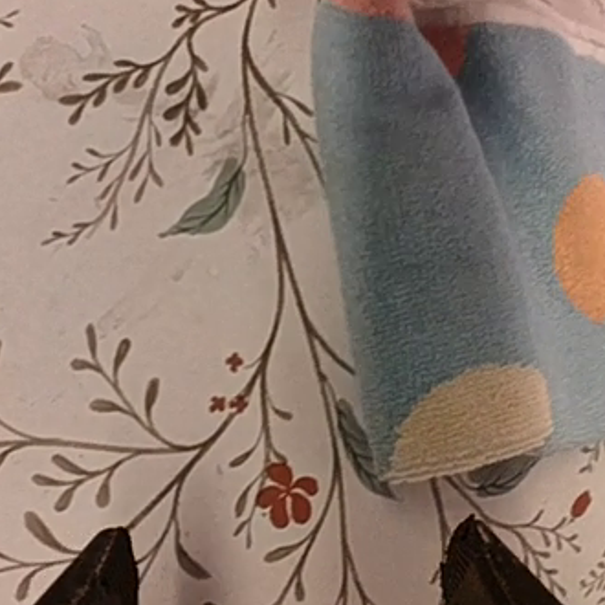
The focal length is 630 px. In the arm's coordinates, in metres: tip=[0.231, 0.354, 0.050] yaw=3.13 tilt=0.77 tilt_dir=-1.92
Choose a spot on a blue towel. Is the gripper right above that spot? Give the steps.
Blue towel: pixel (556, 277)
Where the gripper would land: (234, 516)
Gap right in the image ~ 0.085 m
Gap up in the image ~ 0.055 m
Image right, in the arm's axes = (cos(yaw), sin(yaw)) = (cos(3.13), sin(3.13)) = (-1.000, 0.012)
Image up, in the arm's axes = (-sin(yaw), cos(yaw)) = (-0.012, -1.000)
Move = gap right * image right + gap up * image up = 0.085 * (-1.000, 0.012) + 0.055 * (-0.012, -1.000) = (-0.086, -0.054) m
Target = tip + move = (0.231, 0.354) + (-0.086, -0.054) = (0.145, 0.300) m
Length of the move = sqrt((-0.086)**2 + (-0.054)**2) = 0.102 m
Lined up (within 0.02 m)? 0.102 >= 0.02, so no
